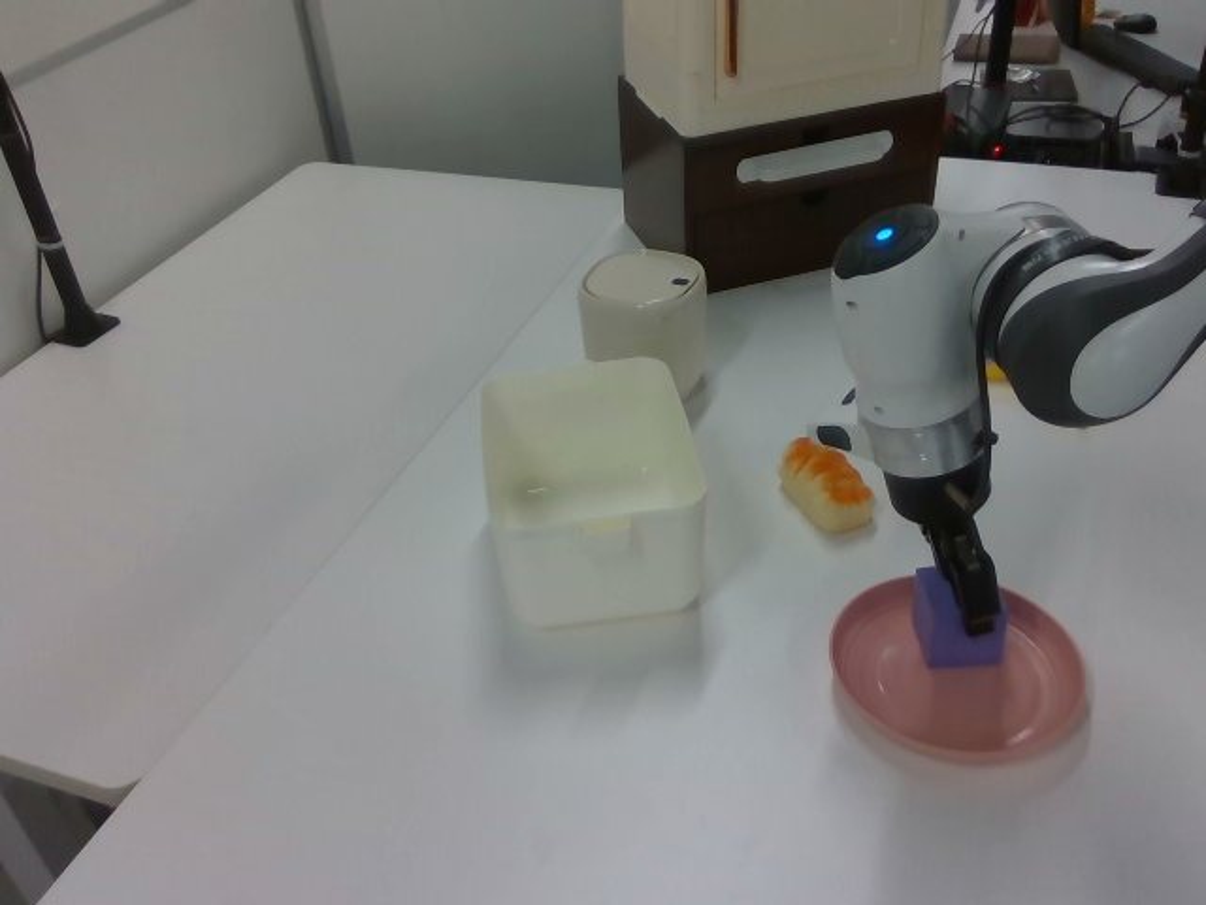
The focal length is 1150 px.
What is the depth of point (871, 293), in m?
0.73
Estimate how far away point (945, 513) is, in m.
0.84
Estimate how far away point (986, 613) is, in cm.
86.4
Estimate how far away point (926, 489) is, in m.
0.83
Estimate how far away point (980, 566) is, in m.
0.83
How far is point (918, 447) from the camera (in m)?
0.80
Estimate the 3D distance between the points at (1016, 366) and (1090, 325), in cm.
5.1
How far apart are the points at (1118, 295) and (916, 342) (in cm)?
12.5
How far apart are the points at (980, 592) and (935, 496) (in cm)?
8.3
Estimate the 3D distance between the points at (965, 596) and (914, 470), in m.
0.11
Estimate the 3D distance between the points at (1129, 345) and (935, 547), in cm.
25.9
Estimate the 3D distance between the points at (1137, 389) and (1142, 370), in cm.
1.3
